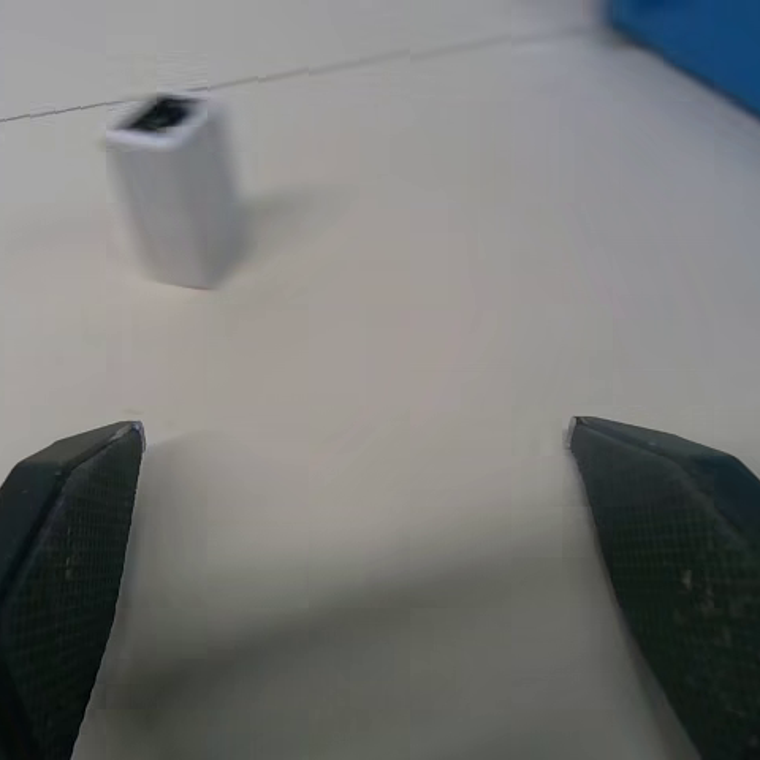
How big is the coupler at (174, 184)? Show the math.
Actual span ≈ 3.8 cm
Edges: (157, 95), (194, 286)
Apparent span = √((194 − 157)² + (286 − 95)²) = 195 px
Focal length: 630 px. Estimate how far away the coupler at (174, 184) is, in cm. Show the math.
Depth = focal length × actual span / apparent span = 630 × 3.8 / 195 = 12.3 cm
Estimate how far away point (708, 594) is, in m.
0.066
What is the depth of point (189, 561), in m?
0.093
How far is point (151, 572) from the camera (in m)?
0.093
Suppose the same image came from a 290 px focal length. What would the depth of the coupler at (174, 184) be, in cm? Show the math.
Depth = focal length × actual span / apparent span = 290 × 3.8 / 195 = 5.7 cm
